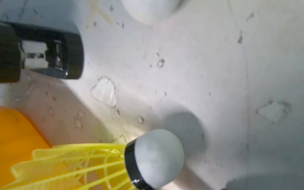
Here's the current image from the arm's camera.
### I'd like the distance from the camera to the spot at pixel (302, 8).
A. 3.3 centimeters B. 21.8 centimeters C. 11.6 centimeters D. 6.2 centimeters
D. 6.2 centimeters

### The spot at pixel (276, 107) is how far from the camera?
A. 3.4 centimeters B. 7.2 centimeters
B. 7.2 centimeters

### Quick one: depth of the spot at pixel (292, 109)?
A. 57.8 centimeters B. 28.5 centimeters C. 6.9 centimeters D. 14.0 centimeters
C. 6.9 centimeters

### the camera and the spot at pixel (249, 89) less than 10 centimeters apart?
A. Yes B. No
A. Yes

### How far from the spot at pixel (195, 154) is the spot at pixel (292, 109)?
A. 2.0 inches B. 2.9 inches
A. 2.0 inches

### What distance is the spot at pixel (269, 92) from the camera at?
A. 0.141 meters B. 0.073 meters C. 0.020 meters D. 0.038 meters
B. 0.073 meters

